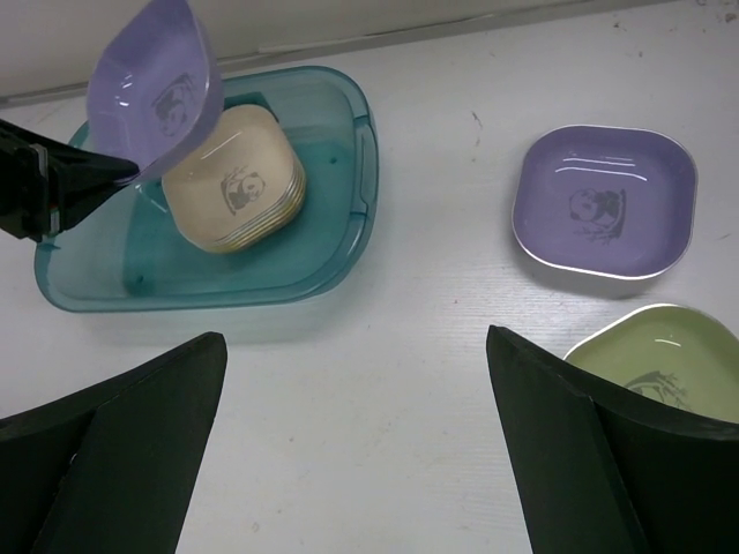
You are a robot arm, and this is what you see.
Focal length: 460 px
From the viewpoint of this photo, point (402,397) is 41.9 cm away.
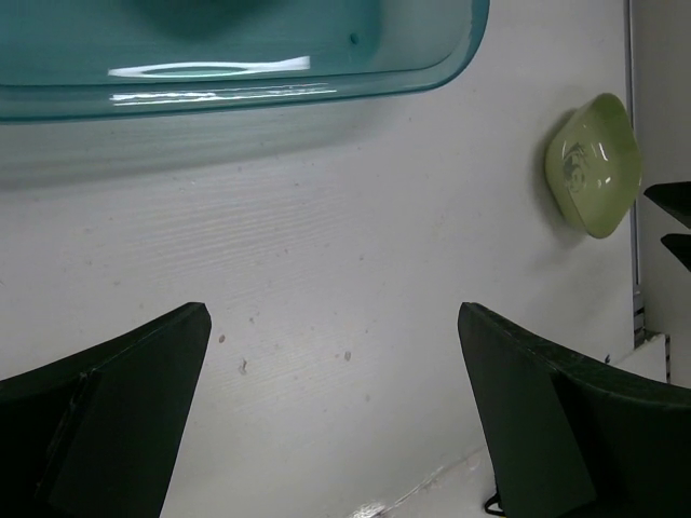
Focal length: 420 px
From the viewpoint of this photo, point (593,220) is 50.4 cm away.
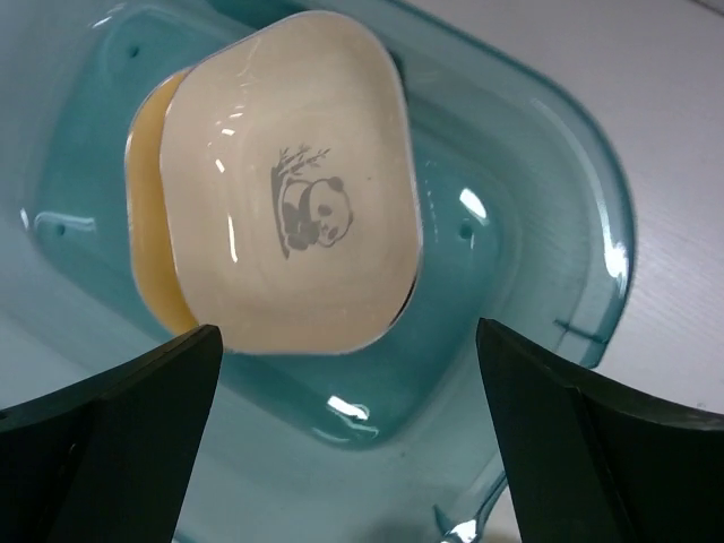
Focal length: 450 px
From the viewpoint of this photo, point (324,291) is 22.6 cm away.
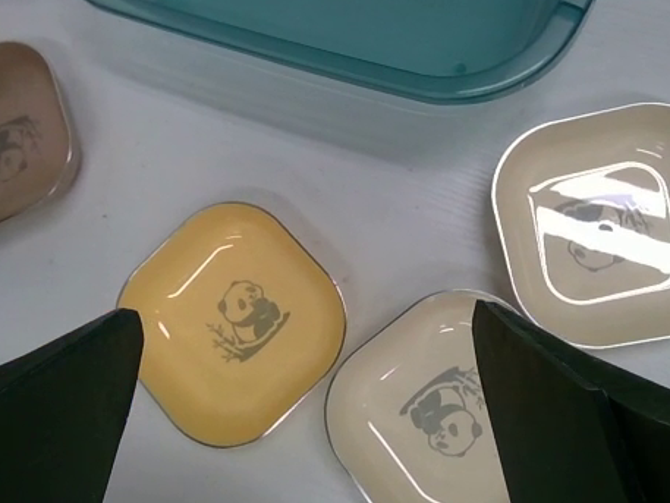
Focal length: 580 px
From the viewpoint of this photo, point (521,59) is 32.6 cm away.
